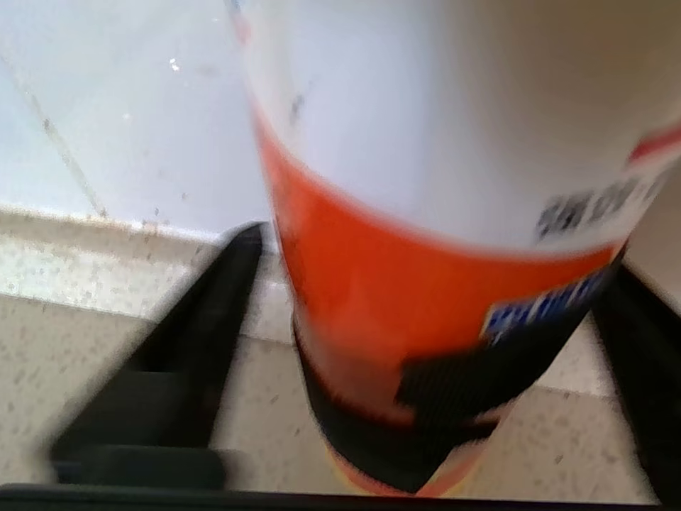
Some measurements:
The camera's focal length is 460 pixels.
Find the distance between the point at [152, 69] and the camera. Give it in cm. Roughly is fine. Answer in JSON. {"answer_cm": 13}
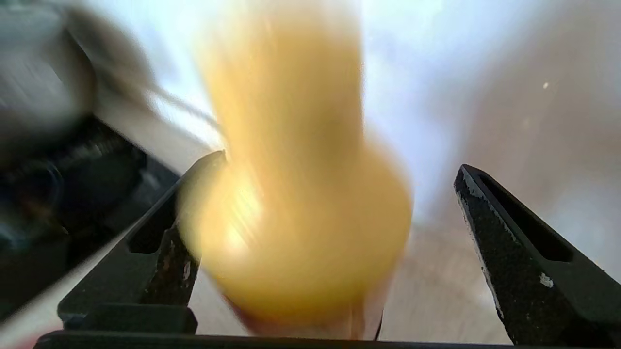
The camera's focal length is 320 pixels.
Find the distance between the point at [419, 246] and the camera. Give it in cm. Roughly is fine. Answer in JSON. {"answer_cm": 29}
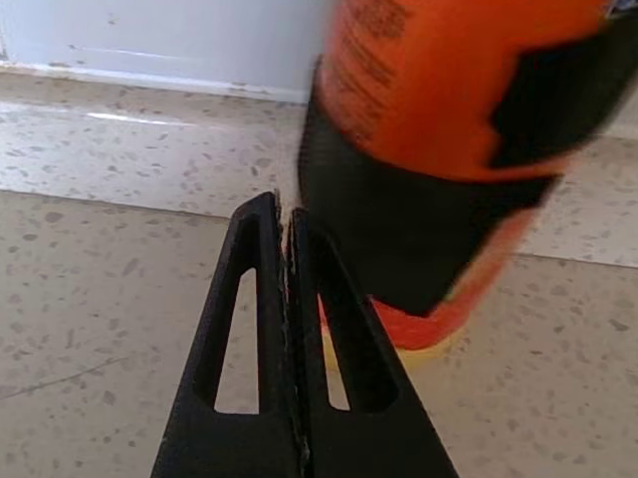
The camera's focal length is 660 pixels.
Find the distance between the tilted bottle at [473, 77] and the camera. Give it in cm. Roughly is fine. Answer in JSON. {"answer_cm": 10}
